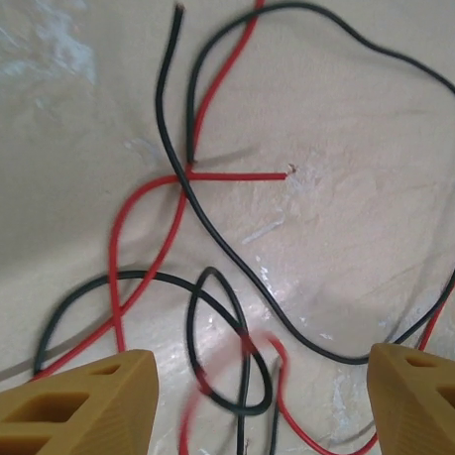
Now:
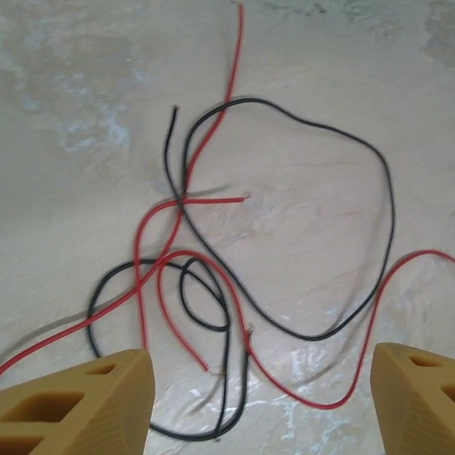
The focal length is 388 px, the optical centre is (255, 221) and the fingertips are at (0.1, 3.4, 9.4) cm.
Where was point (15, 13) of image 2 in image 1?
out of view
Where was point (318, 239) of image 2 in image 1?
[376, 225]
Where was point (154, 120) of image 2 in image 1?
[137, 32]
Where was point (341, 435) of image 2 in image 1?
out of view
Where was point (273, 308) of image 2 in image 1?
[311, 326]
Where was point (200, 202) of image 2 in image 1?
[215, 178]
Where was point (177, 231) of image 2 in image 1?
[179, 223]
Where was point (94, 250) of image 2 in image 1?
[41, 258]
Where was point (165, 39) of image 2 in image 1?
out of view
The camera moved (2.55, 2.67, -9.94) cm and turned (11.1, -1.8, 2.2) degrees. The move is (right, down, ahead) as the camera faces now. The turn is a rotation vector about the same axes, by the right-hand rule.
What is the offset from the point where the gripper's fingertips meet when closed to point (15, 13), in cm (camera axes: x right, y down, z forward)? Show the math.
Match in image 1: out of view, so can't triangulate
Depth ≈ 23.4 cm
Right of the camera ≈ -14.7 cm
Down from the camera ≈ -12.7 cm
Offset = (right, down, depth) − fingertips = (-14.7, -12.7, 23.4) − (0.1, 3.4, 9.4) = (-14.8, -16.1, 14.0) cm
Is that point where the fingertips would close? no
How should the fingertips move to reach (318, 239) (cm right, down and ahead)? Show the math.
Match in image 1: (376, 225)
Lens distortion: small
Without the rotation = (376, 225) rotated by (-11.1, 1.8, -2.2) degrees = (394, 297)
Shift in x = 394 − 318 = 76 px
Pixels from centre = 394 − 255 = 139 px
Depth = (focal length × move right − pixels from centre × move ahead) ÷ shift = (388 × 2.55 − 139 × (-9.94)) ÷ 76 = (989.4 − (-1381.66)) ÷ 76 = 2371.06 ÷ 76 = 31.2 cm
Right of the camera = (x − centre x) × depth ÷ focal length = (318 − 255) × 31.2 ÷ 388 = 5.1 cm
Down from the camera = (y − centre y) × depth ÷ focal length = (239 − 221) × 31.2 ÷ 388 = 1.4 cm
Offset = (right, down, depth) − fingertips = (5.1, 1.4, 31.2) − (0.1, 3.4, 9.4) = (5.0, -2.0, 21.8) cm
Is that point where the fingertips would close? no
